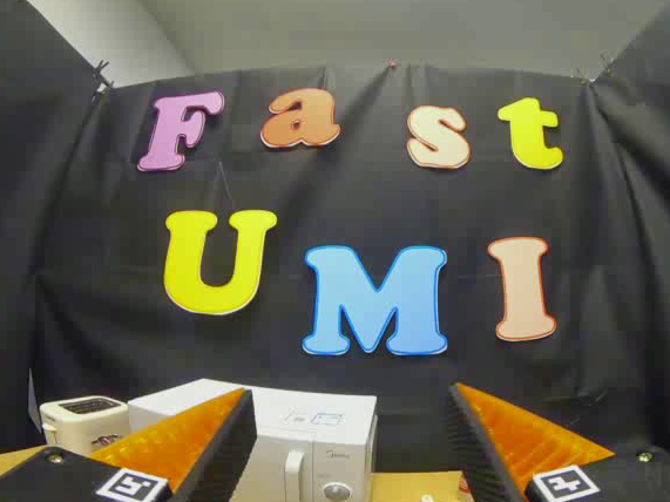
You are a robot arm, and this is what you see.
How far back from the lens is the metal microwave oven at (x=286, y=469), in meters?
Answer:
It's about 0.440 meters away.
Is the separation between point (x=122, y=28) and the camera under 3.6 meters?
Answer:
yes
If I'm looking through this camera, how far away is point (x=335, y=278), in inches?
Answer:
Its depth is about 36.2 inches.
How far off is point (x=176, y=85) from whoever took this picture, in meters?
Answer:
Estimated at 1.148 meters.
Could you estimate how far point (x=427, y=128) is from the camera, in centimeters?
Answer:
99.8 centimeters.
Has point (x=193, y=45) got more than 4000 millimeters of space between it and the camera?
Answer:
no
